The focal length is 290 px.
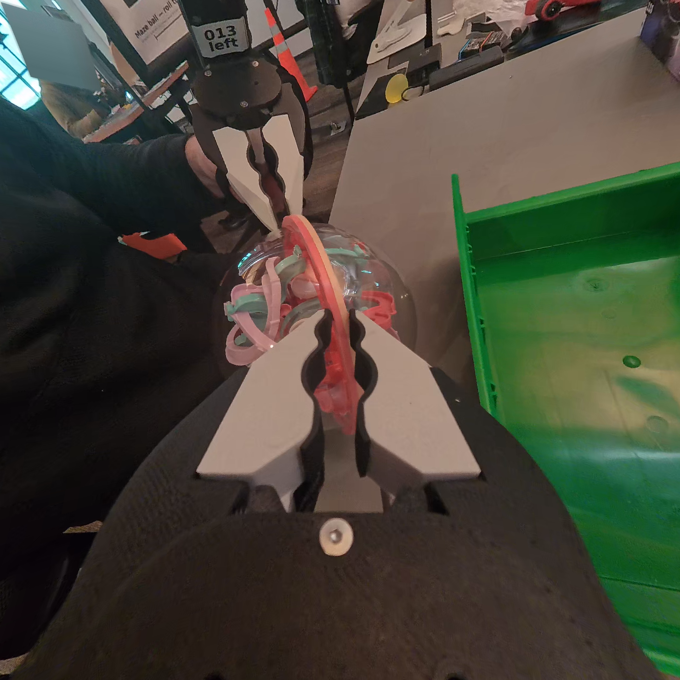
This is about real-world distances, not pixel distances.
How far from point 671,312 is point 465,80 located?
0.552 meters

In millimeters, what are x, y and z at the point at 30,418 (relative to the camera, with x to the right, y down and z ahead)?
(-212, 54, 196)

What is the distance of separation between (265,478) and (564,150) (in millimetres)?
478

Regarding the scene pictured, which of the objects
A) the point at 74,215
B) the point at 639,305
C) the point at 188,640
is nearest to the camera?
the point at 188,640

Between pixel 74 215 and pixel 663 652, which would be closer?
pixel 663 652

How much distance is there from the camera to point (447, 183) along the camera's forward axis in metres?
0.393

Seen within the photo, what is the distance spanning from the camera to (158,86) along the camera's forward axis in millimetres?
2045

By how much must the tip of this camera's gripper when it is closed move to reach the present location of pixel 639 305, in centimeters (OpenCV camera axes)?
(23.5, -1.2, 7.2)

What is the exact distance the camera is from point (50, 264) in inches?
9.12

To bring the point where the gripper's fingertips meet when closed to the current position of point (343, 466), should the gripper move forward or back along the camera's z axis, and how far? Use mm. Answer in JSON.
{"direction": "forward", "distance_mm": 97}

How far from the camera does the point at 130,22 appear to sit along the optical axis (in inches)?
18.97

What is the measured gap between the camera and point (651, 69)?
0.358m

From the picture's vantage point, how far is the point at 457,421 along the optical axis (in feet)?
0.249

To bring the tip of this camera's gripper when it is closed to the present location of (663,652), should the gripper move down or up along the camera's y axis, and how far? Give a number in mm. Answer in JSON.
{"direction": "down", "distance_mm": 109}

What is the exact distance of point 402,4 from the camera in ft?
2.415

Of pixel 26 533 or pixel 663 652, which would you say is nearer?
pixel 663 652

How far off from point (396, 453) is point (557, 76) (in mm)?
633

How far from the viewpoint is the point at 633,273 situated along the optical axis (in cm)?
23.8

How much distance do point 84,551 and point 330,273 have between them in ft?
1.098

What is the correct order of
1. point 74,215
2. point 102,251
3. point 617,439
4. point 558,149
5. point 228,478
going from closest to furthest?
point 228,478
point 617,439
point 74,215
point 102,251
point 558,149

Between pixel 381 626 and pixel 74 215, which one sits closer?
pixel 381 626

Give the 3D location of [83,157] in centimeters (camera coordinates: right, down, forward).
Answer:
(-29.7, -21.1, 33.0)

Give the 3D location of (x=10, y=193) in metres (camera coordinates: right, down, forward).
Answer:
(-0.253, -0.112, 0.219)

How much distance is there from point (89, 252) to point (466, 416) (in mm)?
343

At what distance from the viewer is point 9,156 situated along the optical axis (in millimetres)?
227

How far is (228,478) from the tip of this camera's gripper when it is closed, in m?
0.104

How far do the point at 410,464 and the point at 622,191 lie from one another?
0.311 metres
